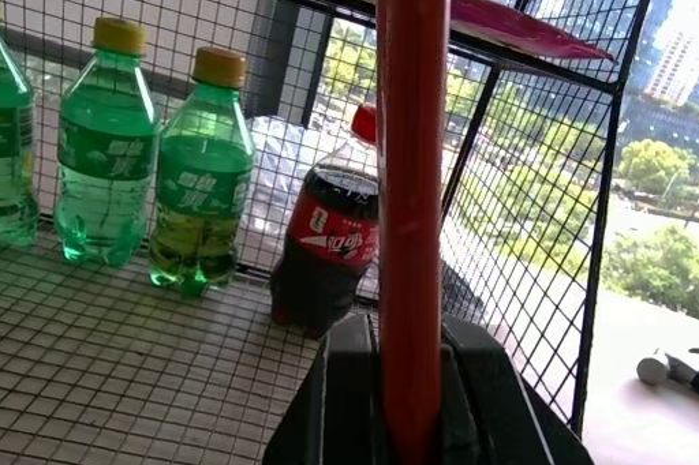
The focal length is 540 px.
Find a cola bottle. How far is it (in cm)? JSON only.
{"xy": [331, 240], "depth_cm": 31.9}
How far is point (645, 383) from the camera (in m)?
0.47
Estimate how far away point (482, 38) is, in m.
0.18
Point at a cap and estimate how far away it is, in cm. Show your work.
Pixel: (219, 67)
Edge pixels: (196, 63), (244, 71)
Size in the image = sqrt((244 - 196)^2 + (71 - 63)^2) = 49 px
Physical size ≈ 2.7 cm
Distance from the camera = focal length * physical size / size in the image = 540 * 2.7 / 49 = 29.8 cm
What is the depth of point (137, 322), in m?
0.32
